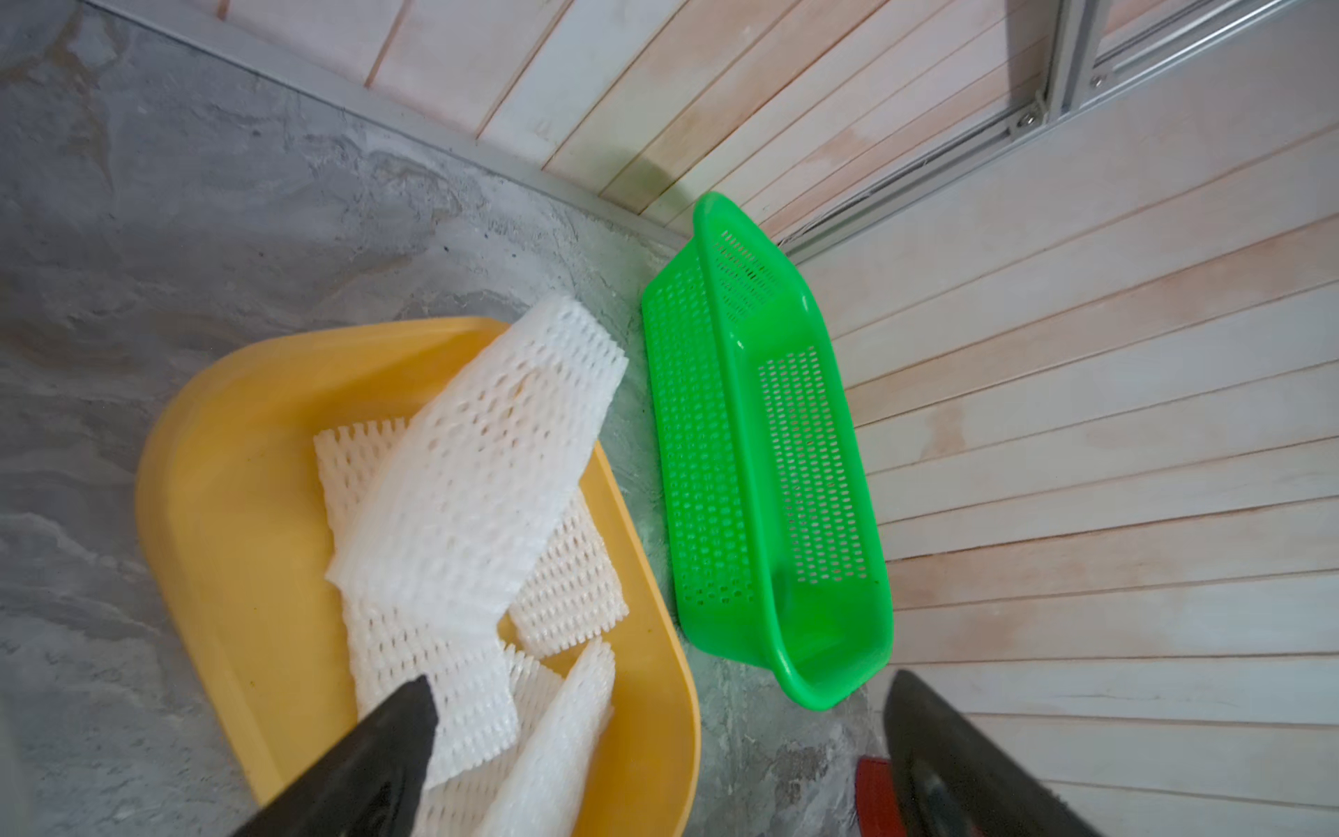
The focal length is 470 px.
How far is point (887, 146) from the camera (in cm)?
52.5
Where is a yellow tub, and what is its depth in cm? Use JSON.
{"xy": [230, 510], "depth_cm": 16.8}
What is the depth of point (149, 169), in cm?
18.2
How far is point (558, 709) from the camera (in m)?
0.21
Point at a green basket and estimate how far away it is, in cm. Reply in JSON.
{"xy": [769, 614], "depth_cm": 27.1}
